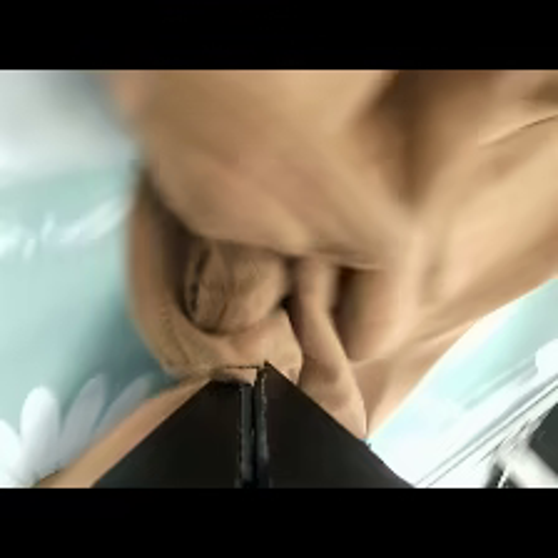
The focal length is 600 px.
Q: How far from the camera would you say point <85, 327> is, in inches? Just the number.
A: 8.1
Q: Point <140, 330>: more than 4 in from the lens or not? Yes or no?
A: yes
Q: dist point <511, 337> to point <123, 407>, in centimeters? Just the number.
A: 36.3
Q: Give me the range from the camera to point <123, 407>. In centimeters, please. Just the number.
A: 23.8
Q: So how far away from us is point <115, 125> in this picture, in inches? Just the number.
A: 6.7
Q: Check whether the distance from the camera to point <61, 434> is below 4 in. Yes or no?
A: no
